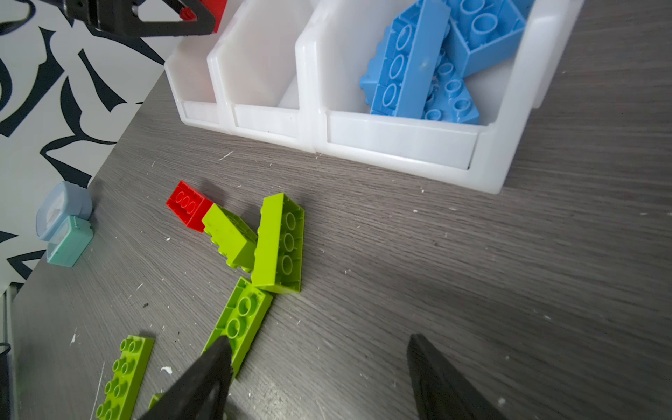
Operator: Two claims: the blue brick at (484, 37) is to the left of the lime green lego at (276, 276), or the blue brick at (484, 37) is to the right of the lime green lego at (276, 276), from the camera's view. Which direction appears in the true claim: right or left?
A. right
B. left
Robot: A. right
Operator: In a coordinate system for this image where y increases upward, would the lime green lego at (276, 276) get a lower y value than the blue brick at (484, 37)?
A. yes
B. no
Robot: A. yes
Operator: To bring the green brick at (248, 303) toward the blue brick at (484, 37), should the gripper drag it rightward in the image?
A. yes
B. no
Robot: A. yes
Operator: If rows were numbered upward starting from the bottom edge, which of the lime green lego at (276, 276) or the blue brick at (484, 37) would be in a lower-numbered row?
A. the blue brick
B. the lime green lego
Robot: B. the lime green lego
